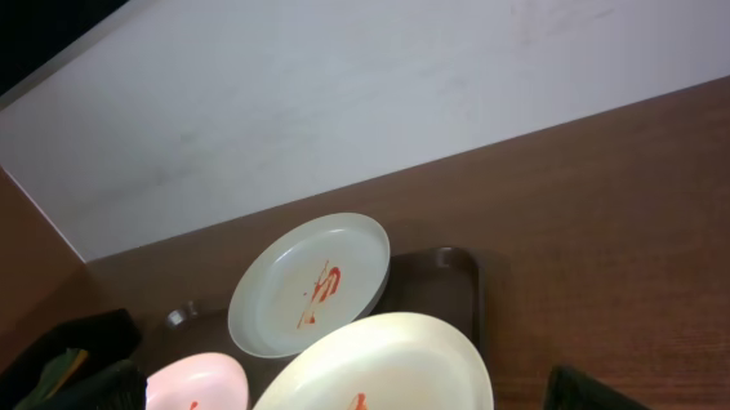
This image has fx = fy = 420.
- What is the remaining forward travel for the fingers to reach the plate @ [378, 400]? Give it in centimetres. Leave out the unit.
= 14.2
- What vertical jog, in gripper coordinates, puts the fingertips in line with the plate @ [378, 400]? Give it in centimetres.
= 15.5 down
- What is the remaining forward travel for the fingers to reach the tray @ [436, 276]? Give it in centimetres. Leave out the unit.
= 26.5
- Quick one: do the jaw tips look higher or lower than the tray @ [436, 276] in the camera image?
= lower
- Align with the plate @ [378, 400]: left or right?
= right
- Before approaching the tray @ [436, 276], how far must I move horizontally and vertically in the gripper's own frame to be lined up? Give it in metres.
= 0.086 right; 0.129 down
